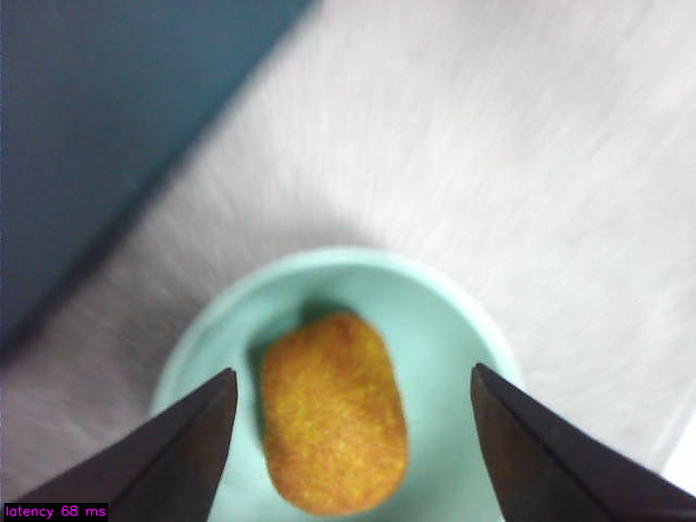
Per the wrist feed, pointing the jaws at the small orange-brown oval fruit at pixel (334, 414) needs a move down.
